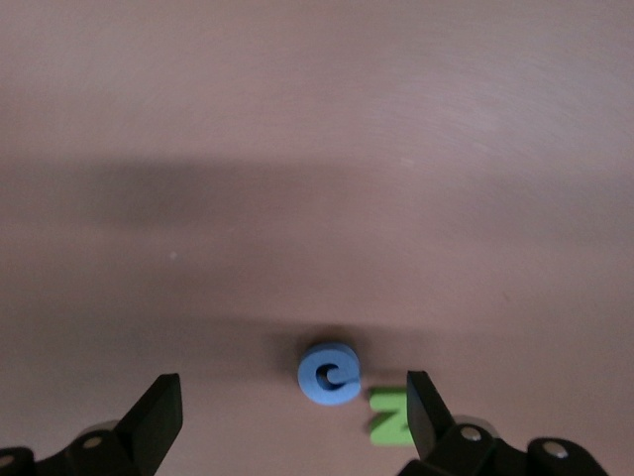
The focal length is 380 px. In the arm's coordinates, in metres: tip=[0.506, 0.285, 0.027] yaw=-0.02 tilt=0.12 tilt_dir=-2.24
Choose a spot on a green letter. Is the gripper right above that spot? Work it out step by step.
Green letter: pixel (386, 417)
Spot straight below the gripper: (301, 343)
Error right in the picture ~ 0.044 m
Error up in the picture ~ -0.039 m
Picture right, in the arm's axes = (cos(yaw), sin(yaw)) = (cos(-0.02), sin(-0.02)) = (1.000, -0.020)
Picture up, in the arm's axes = (-sin(yaw), cos(yaw)) = (0.020, 1.000)
Move = error right * picture right + error up * picture up = 0.044 * (1.000, -0.020) + (-0.039) * (0.020, 1.000) = (0.043, -0.040) m
Goal = tip + move = (0.506, 0.285) + (0.043, -0.040) = (0.549, 0.245) m
Distance to move = sqrt(0.043**2 + (-0.040)**2) = 0.059 m
Lined up (within 0.02 m)? 0.059 >= 0.02, so no
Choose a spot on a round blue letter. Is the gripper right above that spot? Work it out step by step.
Round blue letter: pixel (329, 373)
Spot straight below the gripper: (301, 343)
Error right in the picture ~ 0.014 m
Error up in the picture ~ -0.013 m
Picture right, in the arm's axes = (cos(yaw), sin(yaw)) = (cos(-0.02), sin(-0.02)) = (1.000, -0.020)
Picture up, in the arm's axes = (-sin(yaw), cos(yaw)) = (0.020, 1.000)
Move = error right * picture right + error up * picture up = 0.014 * (1.000, -0.020) + (-0.013) * (0.020, 1.000) = (0.014, -0.013) m
Goal = tip + move = (0.506, 0.285) + (0.014, -0.013) = (0.520, 0.272) m
Distance to move = sqrt(0.014**2 + (-0.013)**2) = 0.019 m
Lined up (within 0.02 m)? 0.019 < 0.02, so yes
